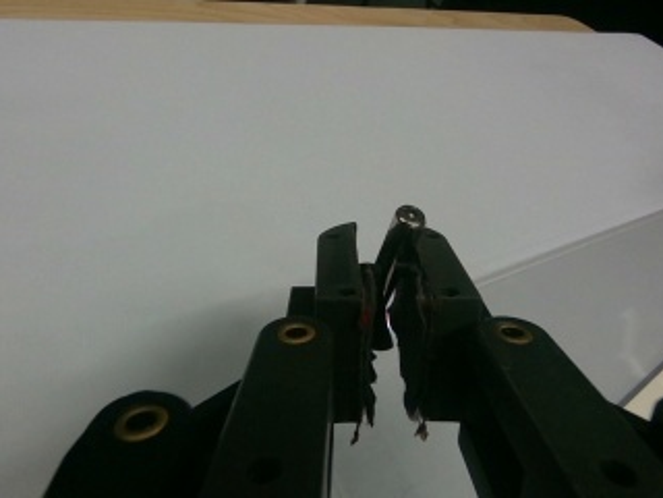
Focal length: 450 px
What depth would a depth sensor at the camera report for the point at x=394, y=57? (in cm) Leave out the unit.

30.1

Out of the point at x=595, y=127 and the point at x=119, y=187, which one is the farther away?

point at x=595, y=127

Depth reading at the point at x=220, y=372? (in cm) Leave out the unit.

12.8

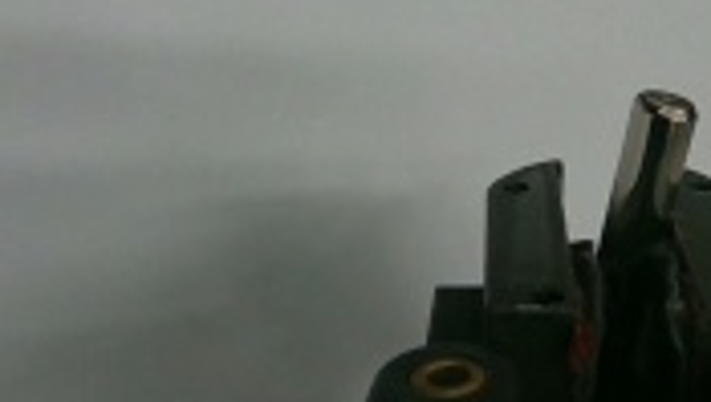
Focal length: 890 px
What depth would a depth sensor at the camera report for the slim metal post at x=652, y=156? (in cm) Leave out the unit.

8.3

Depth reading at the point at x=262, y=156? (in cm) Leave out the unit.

13.0

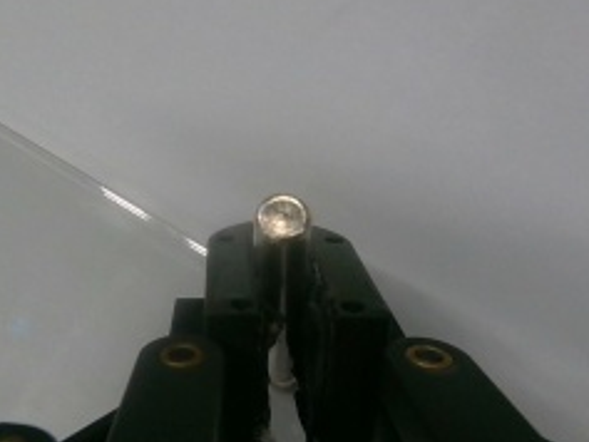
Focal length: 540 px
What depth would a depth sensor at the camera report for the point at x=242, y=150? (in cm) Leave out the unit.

15.3

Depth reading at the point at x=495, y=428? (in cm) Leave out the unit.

6.2

